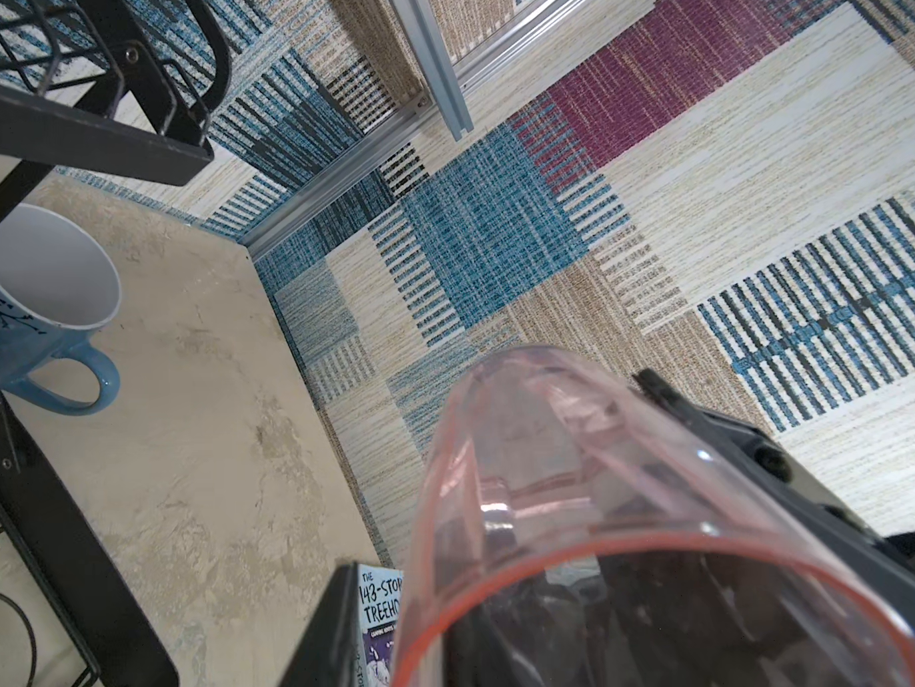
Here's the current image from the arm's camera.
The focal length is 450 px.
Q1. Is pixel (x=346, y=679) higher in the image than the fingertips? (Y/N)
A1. N

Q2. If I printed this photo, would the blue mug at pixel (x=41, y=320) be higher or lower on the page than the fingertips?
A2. higher

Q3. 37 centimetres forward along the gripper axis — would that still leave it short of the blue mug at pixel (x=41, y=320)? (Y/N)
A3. N

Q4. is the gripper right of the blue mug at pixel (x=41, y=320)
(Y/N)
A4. Y

